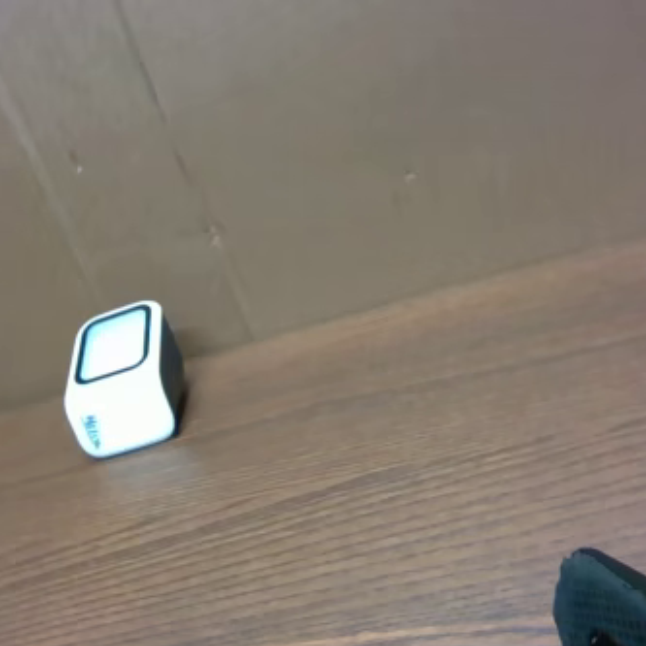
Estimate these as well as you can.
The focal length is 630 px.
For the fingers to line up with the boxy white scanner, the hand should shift eleven centimetres left.
